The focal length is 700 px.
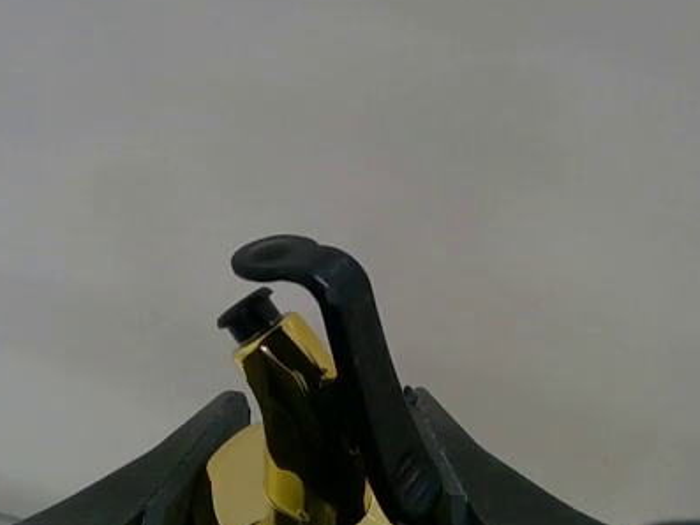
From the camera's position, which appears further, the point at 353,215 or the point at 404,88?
the point at 353,215

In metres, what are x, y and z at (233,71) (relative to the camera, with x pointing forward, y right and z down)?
(0.276, -0.045, -0.074)

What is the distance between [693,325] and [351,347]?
0.789 feet

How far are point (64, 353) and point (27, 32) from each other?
19.6 cm

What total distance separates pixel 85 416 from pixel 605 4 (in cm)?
38.4

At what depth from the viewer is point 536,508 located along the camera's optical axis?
3.23 inches

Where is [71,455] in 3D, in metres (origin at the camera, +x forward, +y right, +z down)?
(0.485, -0.198, 0.137)

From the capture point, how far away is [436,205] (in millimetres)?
284

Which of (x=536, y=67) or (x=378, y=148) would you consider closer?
(x=536, y=67)

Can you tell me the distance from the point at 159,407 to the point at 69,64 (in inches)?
8.41

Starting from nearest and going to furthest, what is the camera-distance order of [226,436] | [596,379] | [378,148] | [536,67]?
[226,436], [536,67], [378,148], [596,379]

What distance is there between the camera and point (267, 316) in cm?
9.4

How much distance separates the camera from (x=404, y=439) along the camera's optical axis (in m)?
0.096

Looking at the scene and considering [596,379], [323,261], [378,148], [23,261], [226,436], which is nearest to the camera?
[323,261]

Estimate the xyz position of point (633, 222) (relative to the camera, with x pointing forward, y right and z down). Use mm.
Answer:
(265, 108, -15)

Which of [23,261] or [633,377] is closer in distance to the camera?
[633,377]

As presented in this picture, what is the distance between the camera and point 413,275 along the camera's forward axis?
12.11 inches

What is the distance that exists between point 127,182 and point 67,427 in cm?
22.5

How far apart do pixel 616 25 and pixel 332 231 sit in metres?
0.136

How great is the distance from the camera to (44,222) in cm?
35.1

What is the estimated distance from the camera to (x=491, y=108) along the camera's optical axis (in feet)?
0.841

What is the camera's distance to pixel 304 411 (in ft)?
0.313

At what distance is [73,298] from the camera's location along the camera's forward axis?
0.381 m
